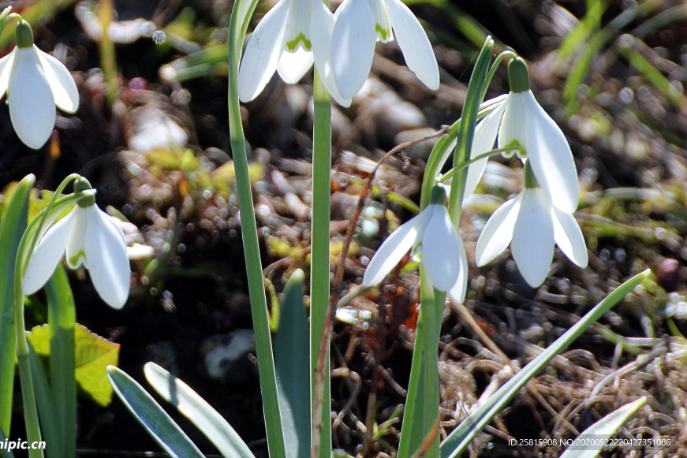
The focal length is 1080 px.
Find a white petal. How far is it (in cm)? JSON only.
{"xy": [550, 156], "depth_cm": 19.4}
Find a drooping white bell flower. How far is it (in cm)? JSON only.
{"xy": [373, 27], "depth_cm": 19.4}
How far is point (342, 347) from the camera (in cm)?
30.9
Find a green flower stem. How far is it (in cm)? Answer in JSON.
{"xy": [476, 159], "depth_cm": 19.3}
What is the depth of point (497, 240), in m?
0.208
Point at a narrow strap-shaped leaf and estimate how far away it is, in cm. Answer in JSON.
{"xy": [6, 302], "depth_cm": 23.8}
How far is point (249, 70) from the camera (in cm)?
19.8
